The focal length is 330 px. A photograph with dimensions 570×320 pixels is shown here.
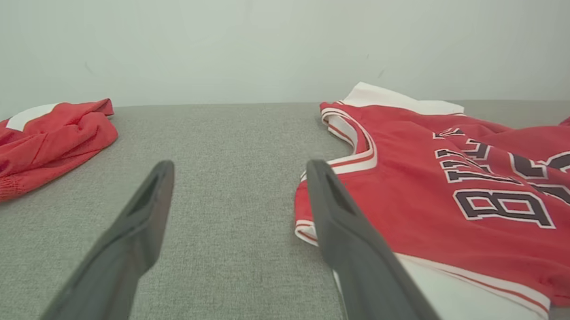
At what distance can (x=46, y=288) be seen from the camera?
20.2 cm

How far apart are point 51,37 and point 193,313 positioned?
0.61 meters

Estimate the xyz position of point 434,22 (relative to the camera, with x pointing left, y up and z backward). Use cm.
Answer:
(-27.8, 25.9, -65.2)

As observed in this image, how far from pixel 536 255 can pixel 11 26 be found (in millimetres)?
801

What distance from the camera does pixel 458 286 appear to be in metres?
0.21

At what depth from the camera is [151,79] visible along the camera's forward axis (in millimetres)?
616

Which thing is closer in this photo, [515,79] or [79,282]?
[79,282]

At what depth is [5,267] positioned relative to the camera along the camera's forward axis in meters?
0.21

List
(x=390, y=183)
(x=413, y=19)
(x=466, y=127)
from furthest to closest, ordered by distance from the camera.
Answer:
1. (x=413, y=19)
2. (x=466, y=127)
3. (x=390, y=183)

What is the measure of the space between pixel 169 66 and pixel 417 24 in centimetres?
47.9

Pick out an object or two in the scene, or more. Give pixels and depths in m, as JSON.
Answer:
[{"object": "garment", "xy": [487, 201], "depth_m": 0.282}]

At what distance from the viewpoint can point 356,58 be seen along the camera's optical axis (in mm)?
662

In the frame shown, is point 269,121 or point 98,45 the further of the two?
point 98,45

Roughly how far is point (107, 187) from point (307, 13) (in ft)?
1.58

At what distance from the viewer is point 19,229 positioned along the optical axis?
24.2 cm

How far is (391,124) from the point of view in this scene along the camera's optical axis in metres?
0.39

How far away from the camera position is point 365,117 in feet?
1.29

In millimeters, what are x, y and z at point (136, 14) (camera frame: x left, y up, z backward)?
(269, 267, -560)
